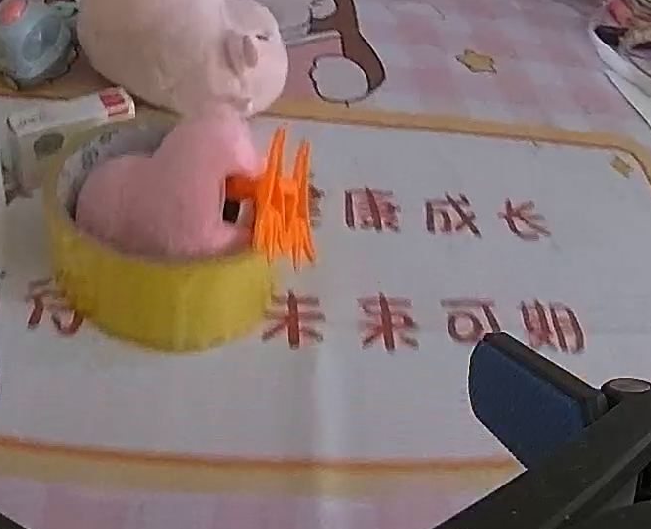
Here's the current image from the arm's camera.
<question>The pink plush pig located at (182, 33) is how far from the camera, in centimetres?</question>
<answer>30.8 cm</answer>
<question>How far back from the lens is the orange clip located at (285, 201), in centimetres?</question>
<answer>24.4 cm</answer>
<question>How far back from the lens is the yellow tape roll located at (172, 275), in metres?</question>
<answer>0.234 m</answer>
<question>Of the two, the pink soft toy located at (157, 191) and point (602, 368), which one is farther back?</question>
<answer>point (602, 368)</answer>
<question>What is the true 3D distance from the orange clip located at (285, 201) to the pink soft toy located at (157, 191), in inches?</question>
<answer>1.7 in</answer>
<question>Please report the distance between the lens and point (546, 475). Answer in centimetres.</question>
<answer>7.4 cm</answer>
